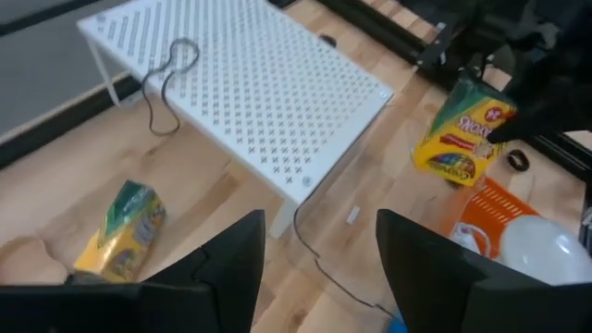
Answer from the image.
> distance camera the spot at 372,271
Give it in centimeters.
From the lens, the spot at 372,271 is about 41.3 centimeters away.
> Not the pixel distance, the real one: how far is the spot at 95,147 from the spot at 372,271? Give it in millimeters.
The distance separating the spot at 95,147 and the spot at 372,271 is roughly 418 millimeters.
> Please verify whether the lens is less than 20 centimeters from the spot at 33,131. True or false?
False.
